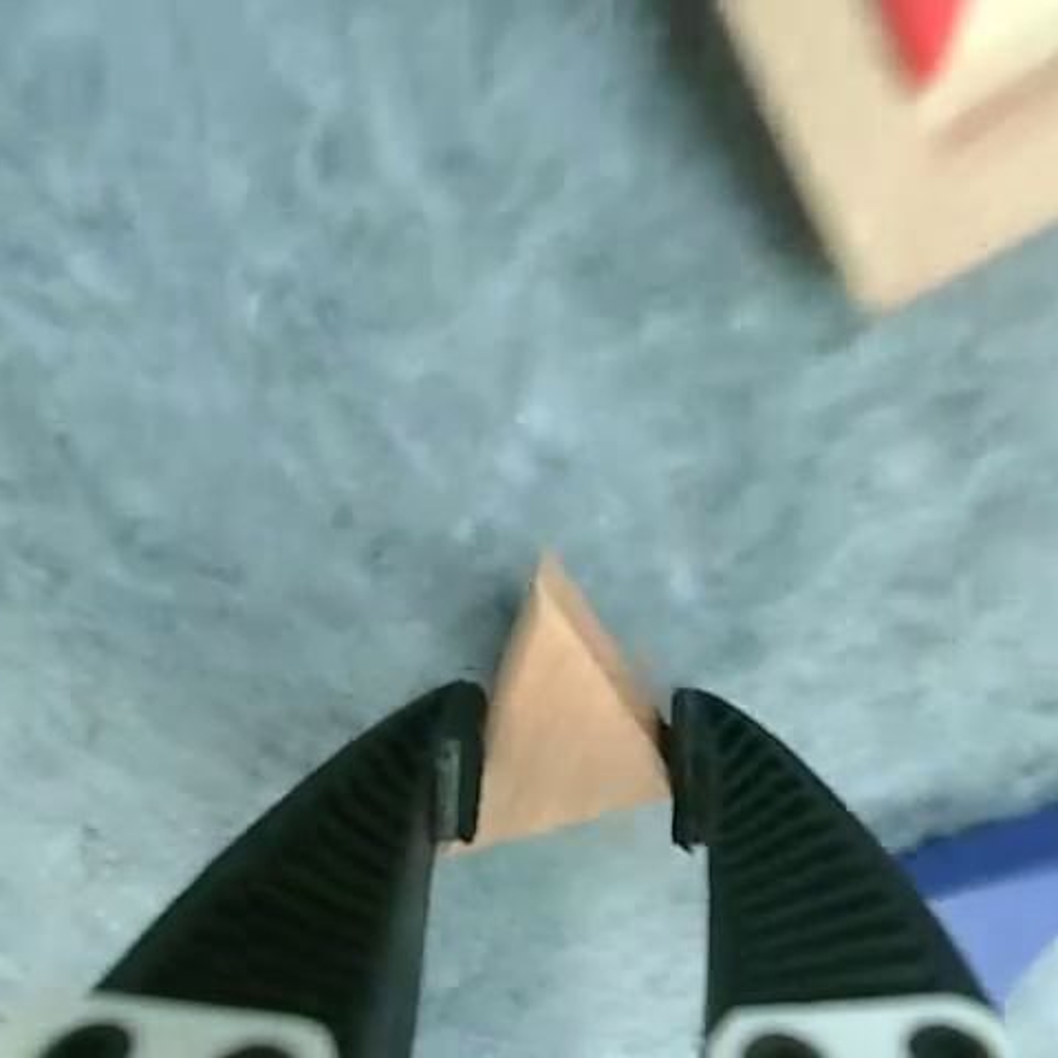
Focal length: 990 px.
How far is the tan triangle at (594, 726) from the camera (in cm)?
11.3
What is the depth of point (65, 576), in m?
0.118
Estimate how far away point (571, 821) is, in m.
0.117
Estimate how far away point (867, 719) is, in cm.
12.4
